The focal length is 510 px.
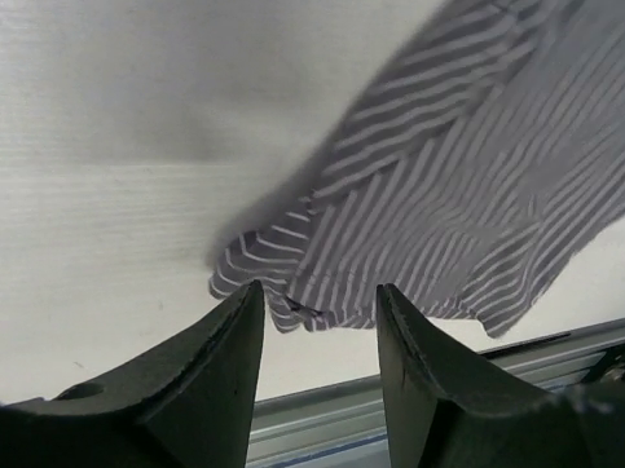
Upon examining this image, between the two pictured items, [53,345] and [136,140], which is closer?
[136,140]

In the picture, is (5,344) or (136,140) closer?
(136,140)

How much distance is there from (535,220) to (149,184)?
186mm

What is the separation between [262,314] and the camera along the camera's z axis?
0.474ft

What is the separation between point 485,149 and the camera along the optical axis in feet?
0.702

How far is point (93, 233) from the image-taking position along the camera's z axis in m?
0.181

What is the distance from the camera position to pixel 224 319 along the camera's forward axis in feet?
0.369

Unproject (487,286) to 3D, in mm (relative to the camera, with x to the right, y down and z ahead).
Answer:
(98, 29, 281)

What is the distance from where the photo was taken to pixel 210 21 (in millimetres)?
144

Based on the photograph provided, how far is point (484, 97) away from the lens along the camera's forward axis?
7.67 inches

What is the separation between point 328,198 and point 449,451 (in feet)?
0.516

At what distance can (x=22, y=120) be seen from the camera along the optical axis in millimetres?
147

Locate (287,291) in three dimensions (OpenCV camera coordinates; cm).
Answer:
(-1.1, 2.6, 23.3)

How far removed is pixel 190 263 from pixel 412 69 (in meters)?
0.112

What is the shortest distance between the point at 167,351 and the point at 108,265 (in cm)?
11.0

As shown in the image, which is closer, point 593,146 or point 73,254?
point 73,254

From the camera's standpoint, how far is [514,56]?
7.26 inches
